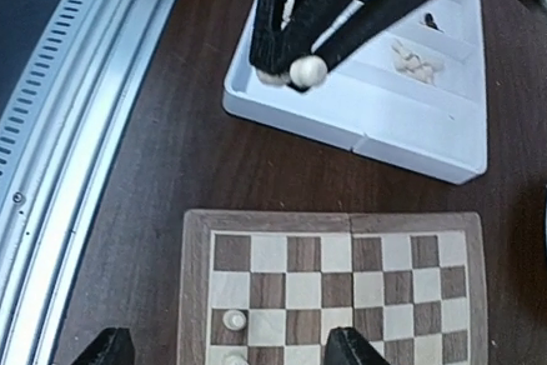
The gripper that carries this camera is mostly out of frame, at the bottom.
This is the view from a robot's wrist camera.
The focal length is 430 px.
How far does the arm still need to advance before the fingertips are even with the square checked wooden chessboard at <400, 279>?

Approx. 0.188 metres

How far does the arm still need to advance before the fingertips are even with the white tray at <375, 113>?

Approx. 0.328 metres

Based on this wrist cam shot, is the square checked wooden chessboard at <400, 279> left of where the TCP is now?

No

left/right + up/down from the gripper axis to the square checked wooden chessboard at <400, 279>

0.153 metres to the right, 0.168 metres down

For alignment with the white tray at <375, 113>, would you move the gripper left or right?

Right

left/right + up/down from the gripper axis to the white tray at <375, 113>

0.155 metres to the right, 0.070 metres down

